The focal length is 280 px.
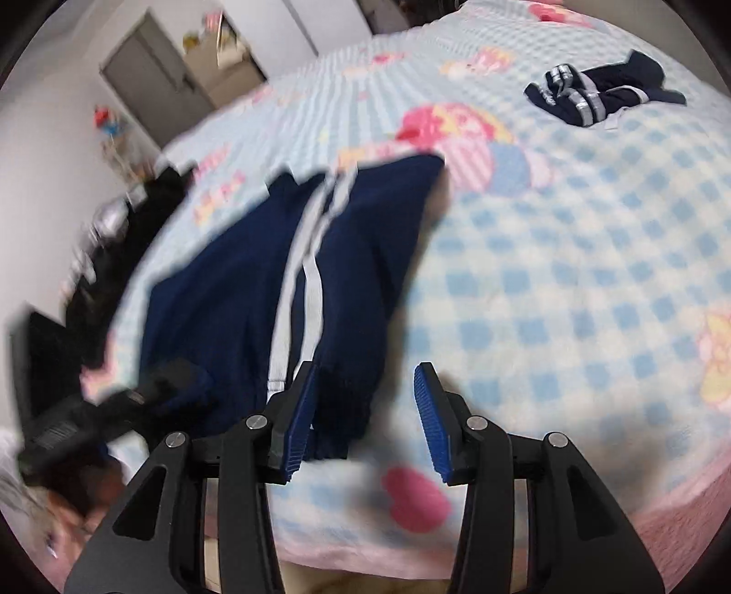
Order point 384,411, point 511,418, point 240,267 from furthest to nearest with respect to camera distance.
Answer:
point 240,267 → point 384,411 → point 511,418

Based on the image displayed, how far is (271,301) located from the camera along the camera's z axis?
19.1 centimetres

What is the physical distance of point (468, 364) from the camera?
0.123 metres

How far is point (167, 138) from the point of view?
2041mm

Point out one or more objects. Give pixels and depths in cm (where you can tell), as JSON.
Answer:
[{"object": "grey door", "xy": [151, 78]}, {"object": "blanket", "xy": [571, 274], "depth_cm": 12.3}]

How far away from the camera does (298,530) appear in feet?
0.375

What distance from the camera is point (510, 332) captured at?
12.2 cm

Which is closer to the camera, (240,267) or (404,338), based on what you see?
(404,338)

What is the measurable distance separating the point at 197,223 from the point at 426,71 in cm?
49.4

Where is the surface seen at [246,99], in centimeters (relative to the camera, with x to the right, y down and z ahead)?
(-54.2, -91.2, 97.5)

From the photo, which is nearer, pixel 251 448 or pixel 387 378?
pixel 251 448

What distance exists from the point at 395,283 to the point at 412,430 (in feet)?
0.257

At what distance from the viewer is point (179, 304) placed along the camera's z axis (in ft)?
0.786

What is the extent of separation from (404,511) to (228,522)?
0.315ft

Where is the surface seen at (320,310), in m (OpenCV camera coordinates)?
(-0.023, 0.006, 0.147)

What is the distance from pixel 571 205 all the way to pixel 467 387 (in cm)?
14.3

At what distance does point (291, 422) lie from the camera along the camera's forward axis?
0.078 meters

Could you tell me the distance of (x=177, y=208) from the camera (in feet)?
1.506
